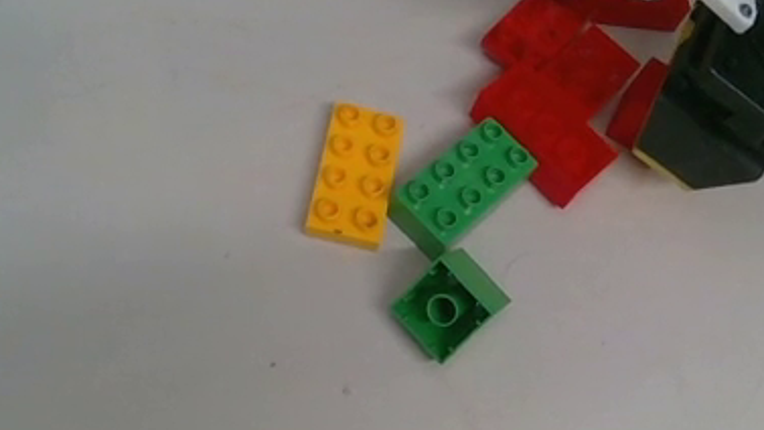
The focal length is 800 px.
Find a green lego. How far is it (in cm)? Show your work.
Location: (456, 297)
Opposite edges: (414, 335), (484, 271)
Size in pixels = sqrt((484 - 414)^2 + (335 - 271)^2) = 95 px
True size: about 3.8 cm
Depth = focal length * true size / size in pixels = 800 * 3.8 / 95 = 32.0 cm
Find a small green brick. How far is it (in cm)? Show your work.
Location: (438, 205)
Opposite edges: (405, 235), (512, 138)
Size in pixels = sqrt((512 - 405)^2 + (235 - 138)^2) = 144 px
True size: about 6.5 cm
Depth = focal length * true size / size in pixels = 800 * 6.5 / 144 = 36.1 cm
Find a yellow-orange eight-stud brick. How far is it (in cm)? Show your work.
Location: (361, 145)
Opposite edges: (320, 167), (391, 183)
Size in pixels = sqrt((391 - 320)^2 + (183 - 167)^2) = 73 px
True size: about 3.0 cm
Depth = focal length * true size / size in pixels = 800 * 3.0 / 73 = 32.9 cm
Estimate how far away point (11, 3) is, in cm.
33.5
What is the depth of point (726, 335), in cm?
37.5
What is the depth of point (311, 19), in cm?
37.5
